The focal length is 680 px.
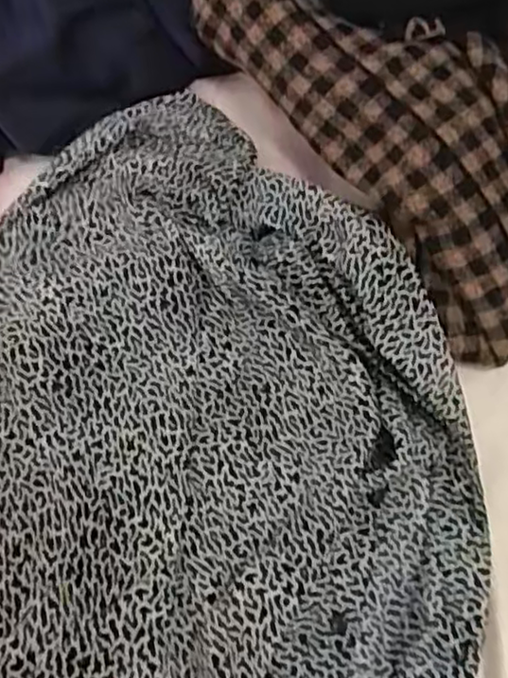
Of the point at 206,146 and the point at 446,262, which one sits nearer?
the point at 446,262

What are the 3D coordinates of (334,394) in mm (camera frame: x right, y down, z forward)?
(59, 40, 510)

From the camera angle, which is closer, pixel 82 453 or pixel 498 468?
pixel 82 453

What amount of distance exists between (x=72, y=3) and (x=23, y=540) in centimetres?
40.4

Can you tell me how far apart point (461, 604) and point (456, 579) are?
0.016 m

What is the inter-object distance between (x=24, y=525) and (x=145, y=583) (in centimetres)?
8.9

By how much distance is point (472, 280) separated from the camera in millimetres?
483

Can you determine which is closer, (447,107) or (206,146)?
(447,107)

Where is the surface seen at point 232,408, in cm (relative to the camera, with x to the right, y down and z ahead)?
(-1.6, 5.1, 52.0)

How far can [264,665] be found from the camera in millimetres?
462

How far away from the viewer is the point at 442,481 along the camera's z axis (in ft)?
1.643

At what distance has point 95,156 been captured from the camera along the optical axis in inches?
21.41

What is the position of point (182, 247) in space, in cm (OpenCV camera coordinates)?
(-5.4, -7.0, 51.8)

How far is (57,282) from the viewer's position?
1.664ft

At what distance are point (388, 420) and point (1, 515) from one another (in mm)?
267

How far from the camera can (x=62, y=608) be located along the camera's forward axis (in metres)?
0.453

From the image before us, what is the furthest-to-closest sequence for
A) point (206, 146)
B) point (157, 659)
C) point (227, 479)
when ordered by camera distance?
point (206, 146), point (227, 479), point (157, 659)

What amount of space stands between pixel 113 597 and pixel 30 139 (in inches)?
14.06

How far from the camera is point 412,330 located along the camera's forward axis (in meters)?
0.490

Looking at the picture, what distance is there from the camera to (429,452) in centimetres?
49.6

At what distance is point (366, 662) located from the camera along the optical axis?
48.0 cm

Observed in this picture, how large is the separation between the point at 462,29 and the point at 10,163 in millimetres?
385

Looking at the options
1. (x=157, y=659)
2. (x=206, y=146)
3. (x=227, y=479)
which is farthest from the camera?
(x=206, y=146)
